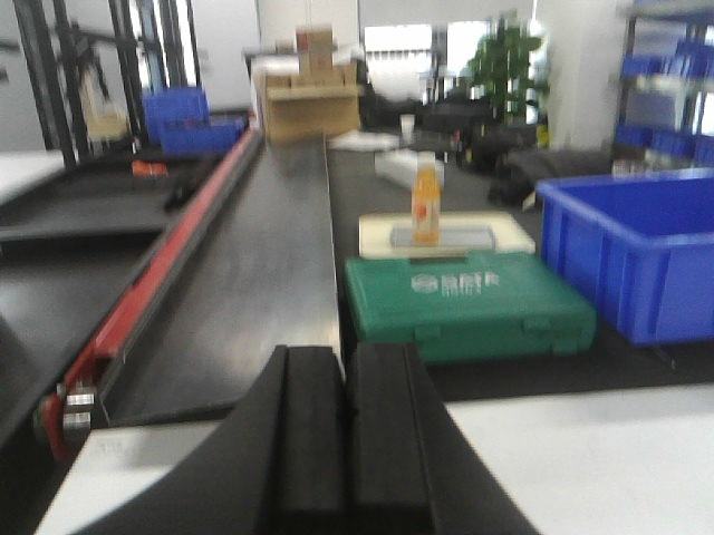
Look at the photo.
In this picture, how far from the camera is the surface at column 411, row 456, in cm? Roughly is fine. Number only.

8

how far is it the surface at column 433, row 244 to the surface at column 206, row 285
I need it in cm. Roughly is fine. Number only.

50

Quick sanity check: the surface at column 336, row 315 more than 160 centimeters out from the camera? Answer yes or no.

No

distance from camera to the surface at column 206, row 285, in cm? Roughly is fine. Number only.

104

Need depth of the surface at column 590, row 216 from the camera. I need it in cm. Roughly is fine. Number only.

86

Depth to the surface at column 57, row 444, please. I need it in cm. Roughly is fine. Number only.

75

